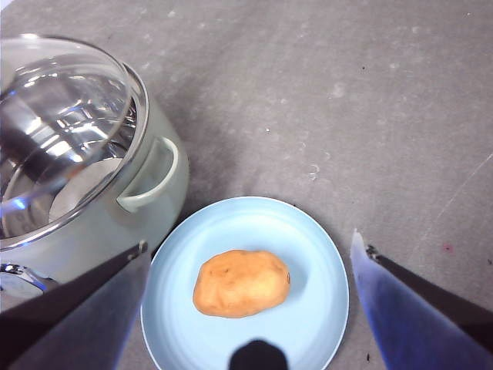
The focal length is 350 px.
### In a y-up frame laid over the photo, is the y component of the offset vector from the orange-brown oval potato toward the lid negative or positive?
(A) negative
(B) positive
(B)

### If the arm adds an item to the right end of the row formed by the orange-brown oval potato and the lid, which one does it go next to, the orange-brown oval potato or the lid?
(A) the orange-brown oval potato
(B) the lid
(A)

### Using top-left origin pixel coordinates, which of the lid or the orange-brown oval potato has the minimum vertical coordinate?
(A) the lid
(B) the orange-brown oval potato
(A)

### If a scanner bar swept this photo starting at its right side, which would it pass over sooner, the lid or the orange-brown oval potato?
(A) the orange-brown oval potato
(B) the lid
(A)

